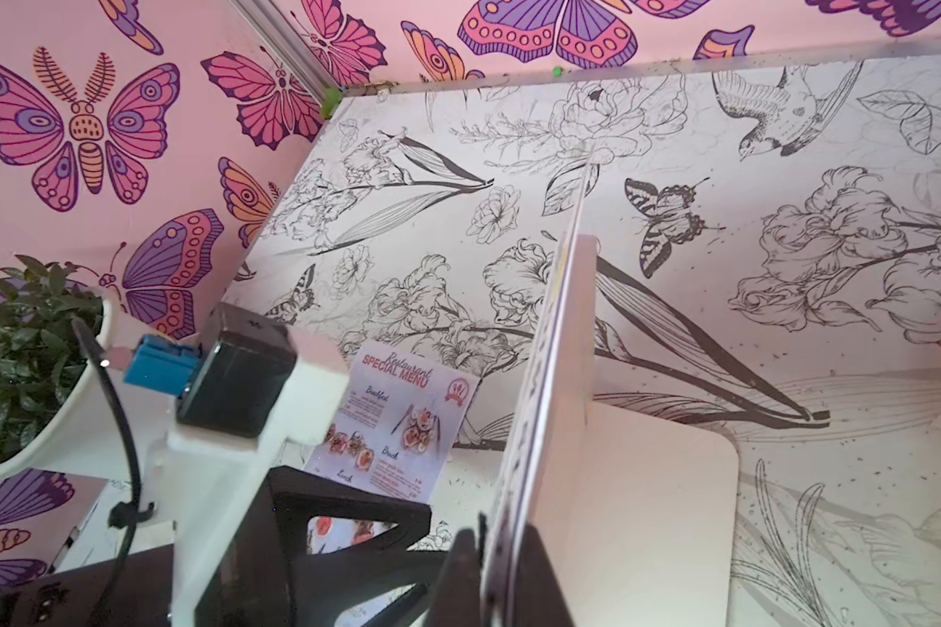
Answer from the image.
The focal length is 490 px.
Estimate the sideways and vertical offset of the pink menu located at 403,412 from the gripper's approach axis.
left: 0.079 metres / down: 0.198 metres
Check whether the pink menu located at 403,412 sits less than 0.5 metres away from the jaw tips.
yes
